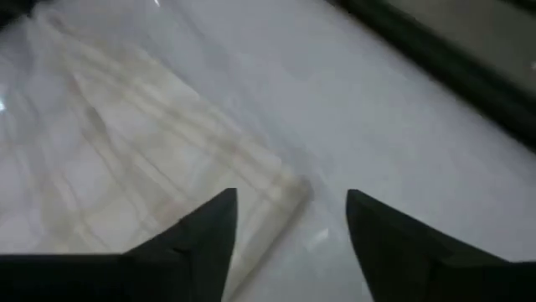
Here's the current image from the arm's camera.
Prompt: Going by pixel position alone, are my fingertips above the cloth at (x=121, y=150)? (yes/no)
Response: No.

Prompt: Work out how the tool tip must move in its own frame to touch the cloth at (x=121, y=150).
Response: 5.8 inches left, 1.2 inches down, 5.4 inches forward.

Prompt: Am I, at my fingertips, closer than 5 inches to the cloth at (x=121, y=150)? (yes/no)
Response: No.

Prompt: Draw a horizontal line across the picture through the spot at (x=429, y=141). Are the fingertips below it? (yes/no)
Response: Yes.

